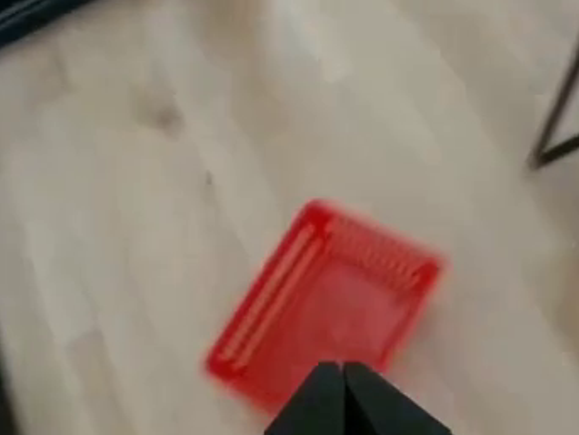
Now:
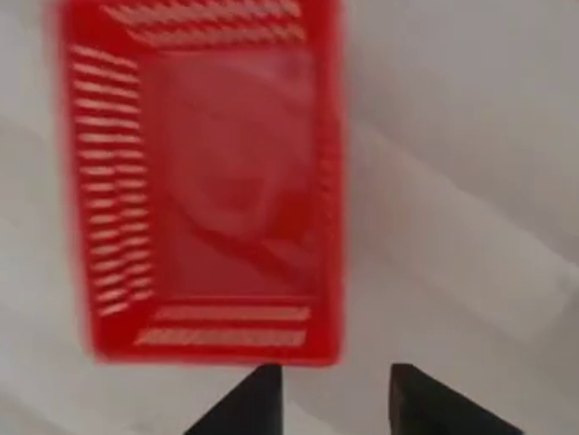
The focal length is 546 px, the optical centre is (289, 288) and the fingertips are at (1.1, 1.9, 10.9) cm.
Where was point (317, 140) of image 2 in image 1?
[388, 344]
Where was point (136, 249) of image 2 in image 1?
[252, 342]
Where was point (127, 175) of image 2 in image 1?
[275, 304]
